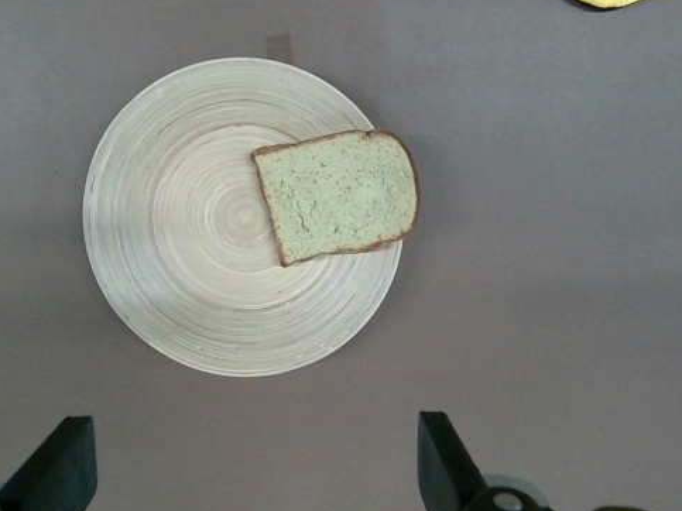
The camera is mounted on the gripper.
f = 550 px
Q: Picture the gripper moving 90 cm forward the way it points: would its fingertips end up past the plate at pixel (187, 268)?
A: Yes
Q: Pretend the robot grabs the bread and brings it to the plate at pixel (187, 268). Does the gripper carry it left or right in the frame?
A: left
Q: As seen in this image, should the gripper go up or down to move away from the bread?
A: down
Q: Moving 20 cm along the pointing direction, do the gripper's fingertips undershoot the bread?
A: Yes
